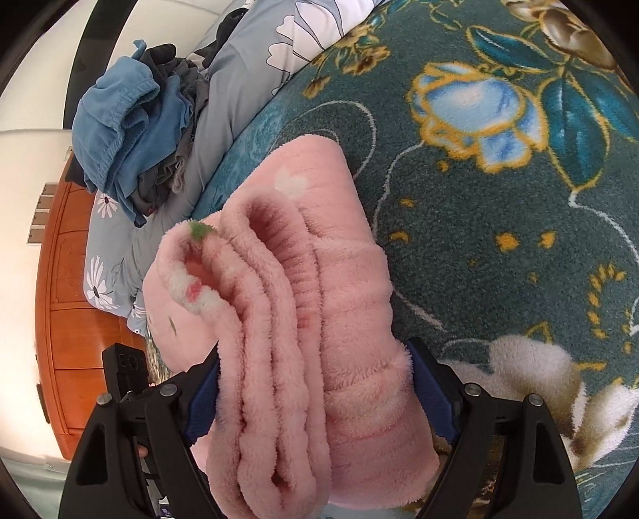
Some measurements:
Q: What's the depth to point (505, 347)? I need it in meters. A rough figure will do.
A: around 0.08 m
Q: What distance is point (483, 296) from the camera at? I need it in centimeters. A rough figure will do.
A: around 9 cm
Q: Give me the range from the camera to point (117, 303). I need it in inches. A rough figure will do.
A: around 27 in
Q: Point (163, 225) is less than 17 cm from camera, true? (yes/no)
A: no
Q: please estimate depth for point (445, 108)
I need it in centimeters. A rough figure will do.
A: around 10 cm
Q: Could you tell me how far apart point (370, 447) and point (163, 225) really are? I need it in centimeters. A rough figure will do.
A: around 47 cm
